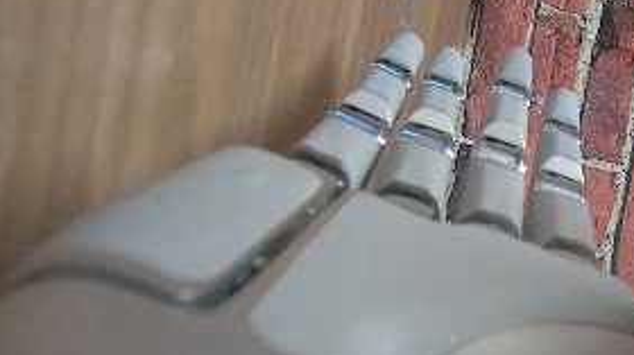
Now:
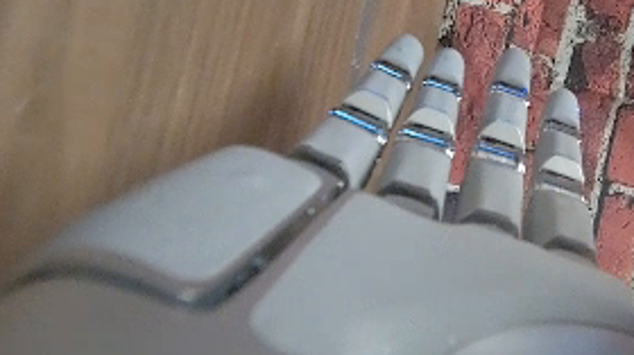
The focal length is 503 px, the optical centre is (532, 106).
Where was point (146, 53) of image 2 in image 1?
[250, 12]
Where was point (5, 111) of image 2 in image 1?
[159, 62]
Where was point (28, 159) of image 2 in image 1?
[174, 104]
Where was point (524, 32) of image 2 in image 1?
out of view
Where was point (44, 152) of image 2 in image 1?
[184, 98]
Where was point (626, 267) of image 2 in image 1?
out of view
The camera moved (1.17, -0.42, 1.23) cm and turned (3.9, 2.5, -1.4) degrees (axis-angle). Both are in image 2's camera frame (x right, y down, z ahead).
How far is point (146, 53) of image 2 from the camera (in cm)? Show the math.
Same point in image 1: (250, 12)
Lens distortion: small, but non-square pixels can throw off triangulation
Estimated depth ~ 12.2 cm
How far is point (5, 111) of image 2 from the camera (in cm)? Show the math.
Same point in image 1: (159, 62)
Lens distortion: small
Corrected for the turn = (159, 62) rotated by (-3.9, -2.5, 1.4) degrees = (126, 86)
Shift in x = 126 - 5 = 121 px
Pixels from centre = 126 - 532 = -406 px
Depth = (focal length * move right - pixels from centre * move ahead) / shift = (503 * 1.17 - (-406) * 1.23) / 121 = (588.51 - (-499.38)) / 121 = 1087.89 / 121 = 9.0 cm
